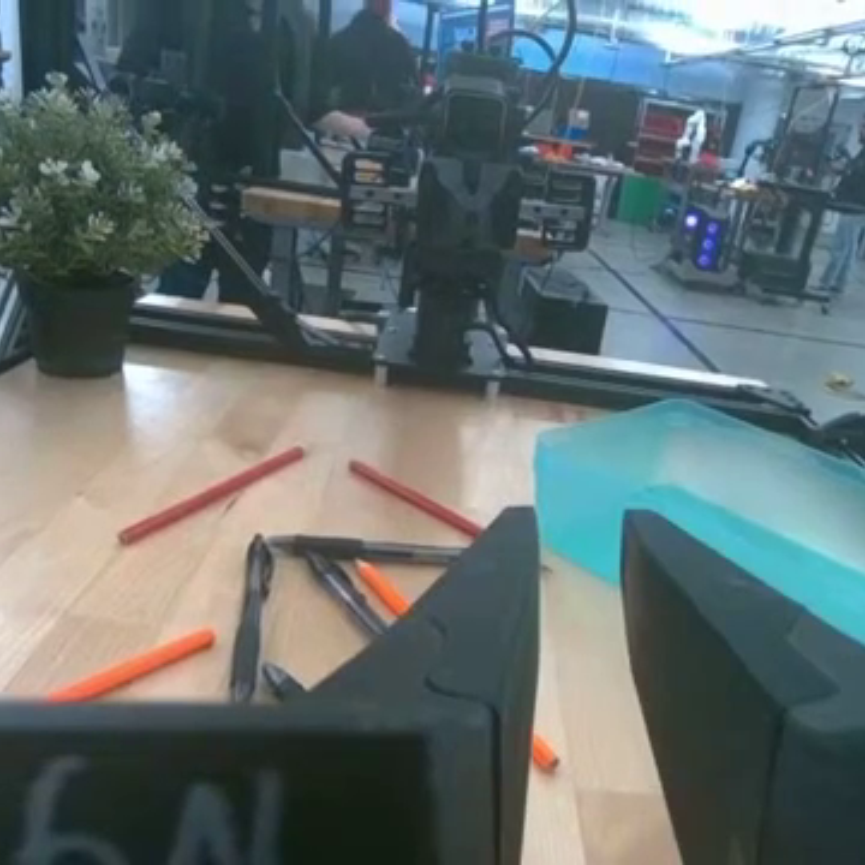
Input: which direction should the gripper slide sideways so it gets closer to the orange pencil @ (380, 587)?
Output: left
Input: If a person nudged the black pen @ (332, 575) into line with the gripper, toward which side of the image would they nudge it?
Output: right
Input: Does pushing the gripper 14 cm ahead make its fingertips undershoot the black pen @ (332, 575)?
Output: yes
